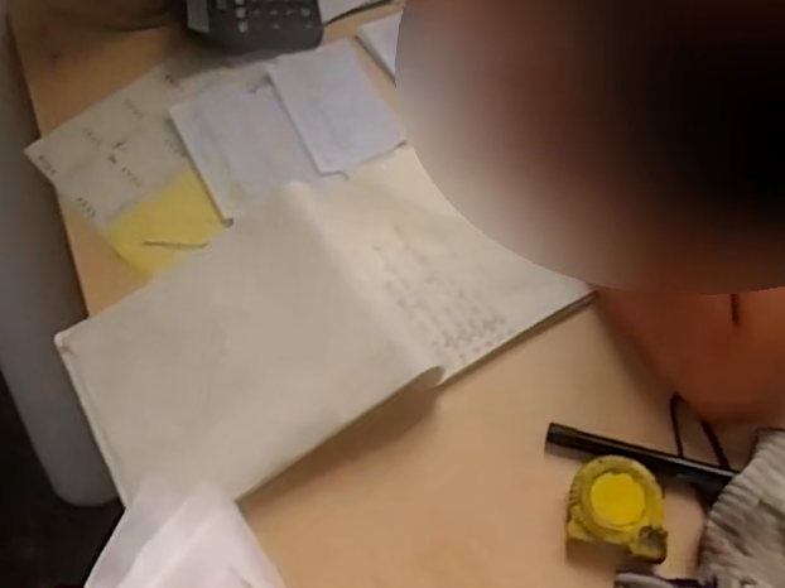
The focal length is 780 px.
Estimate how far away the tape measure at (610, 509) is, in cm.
55.4
